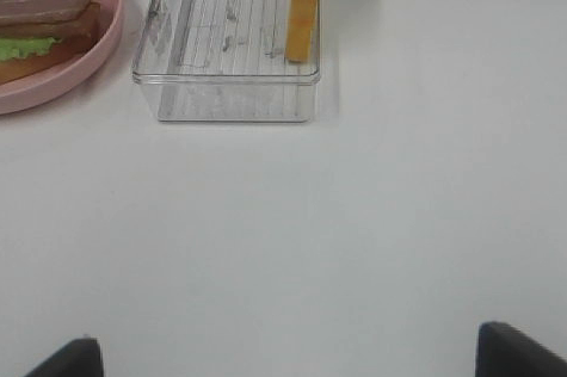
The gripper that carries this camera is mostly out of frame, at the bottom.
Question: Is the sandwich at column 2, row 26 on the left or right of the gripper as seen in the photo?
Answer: left

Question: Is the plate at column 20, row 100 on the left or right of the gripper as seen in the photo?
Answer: left

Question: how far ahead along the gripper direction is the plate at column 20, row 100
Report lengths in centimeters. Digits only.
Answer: 35

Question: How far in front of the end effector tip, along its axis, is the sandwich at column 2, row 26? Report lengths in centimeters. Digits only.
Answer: 39

